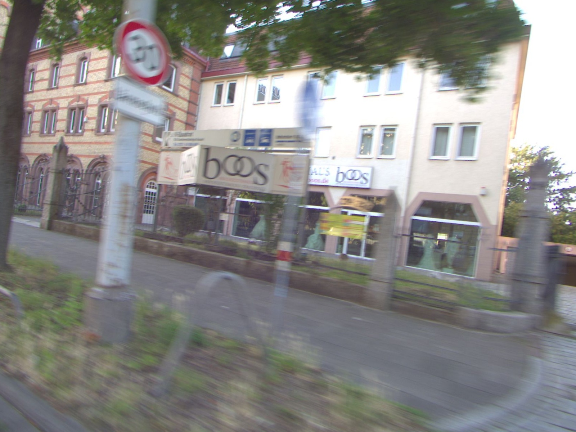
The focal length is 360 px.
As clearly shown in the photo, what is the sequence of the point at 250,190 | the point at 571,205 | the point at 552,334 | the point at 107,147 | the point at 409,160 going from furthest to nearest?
the point at 571,205 → the point at 107,147 → the point at 409,160 → the point at 250,190 → the point at 552,334

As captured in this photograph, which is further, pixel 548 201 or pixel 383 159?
pixel 383 159

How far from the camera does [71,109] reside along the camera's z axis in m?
23.2

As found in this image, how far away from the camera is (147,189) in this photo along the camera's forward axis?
21.6 meters

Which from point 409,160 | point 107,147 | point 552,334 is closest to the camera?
point 552,334

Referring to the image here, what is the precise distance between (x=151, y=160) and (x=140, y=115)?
19.0 metres

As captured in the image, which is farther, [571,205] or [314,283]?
[571,205]

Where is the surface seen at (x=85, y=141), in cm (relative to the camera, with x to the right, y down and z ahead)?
(-1260, -447, 2207)

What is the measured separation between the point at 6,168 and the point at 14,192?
1.16 ft

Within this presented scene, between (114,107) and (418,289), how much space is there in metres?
6.08

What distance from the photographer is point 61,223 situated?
38.0 ft

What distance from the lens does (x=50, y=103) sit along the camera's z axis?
24569 mm

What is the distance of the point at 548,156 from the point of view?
6.22 meters

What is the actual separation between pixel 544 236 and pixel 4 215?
8.43m

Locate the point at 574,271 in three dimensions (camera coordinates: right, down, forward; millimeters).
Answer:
(25872, 4820, 32408)

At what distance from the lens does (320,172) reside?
1893cm

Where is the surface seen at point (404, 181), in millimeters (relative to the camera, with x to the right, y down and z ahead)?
(5481, -1542, 16810)

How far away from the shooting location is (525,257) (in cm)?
604

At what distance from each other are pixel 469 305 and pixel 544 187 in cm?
228

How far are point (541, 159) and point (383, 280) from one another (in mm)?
3342

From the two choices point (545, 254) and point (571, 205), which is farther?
point (571, 205)

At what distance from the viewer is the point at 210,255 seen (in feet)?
27.1

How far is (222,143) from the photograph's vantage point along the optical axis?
1034 centimetres
